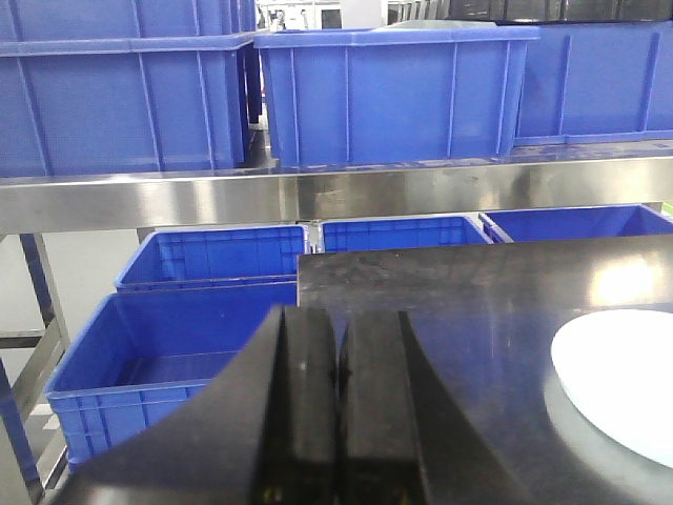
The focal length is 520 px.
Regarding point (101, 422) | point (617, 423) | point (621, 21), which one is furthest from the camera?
point (101, 422)

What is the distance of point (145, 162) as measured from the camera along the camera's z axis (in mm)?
653

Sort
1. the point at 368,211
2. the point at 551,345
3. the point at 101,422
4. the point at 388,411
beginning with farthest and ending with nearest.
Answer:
the point at 101,422 > the point at 368,211 > the point at 551,345 > the point at 388,411

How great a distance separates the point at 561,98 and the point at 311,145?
387mm

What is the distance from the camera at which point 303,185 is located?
0.621 metres

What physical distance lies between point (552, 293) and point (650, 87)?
43.7 centimetres

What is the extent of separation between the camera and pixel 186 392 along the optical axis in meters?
0.838

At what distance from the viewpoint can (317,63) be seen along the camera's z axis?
0.632m

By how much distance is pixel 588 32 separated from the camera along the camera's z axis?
29.02 inches

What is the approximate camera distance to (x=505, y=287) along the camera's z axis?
1.811 ft

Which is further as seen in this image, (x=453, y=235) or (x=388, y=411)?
(x=453, y=235)

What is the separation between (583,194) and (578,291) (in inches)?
6.19

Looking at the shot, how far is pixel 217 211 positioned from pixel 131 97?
6.61 inches

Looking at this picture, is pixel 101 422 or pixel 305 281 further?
pixel 101 422

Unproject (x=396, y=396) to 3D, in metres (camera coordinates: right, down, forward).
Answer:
(0.012, 0.027, 0.086)

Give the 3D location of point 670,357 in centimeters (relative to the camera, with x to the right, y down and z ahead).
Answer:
(28.6, 10.5, 43.1)

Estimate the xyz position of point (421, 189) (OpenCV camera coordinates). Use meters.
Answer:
(0.118, -0.048, 0.627)

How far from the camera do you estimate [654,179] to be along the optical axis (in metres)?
0.636

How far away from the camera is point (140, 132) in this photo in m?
0.638

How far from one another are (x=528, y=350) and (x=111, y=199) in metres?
0.478

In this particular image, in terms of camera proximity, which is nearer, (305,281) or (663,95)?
(305,281)

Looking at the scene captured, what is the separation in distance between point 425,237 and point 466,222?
0.115 metres

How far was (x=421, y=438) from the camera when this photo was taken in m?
0.075
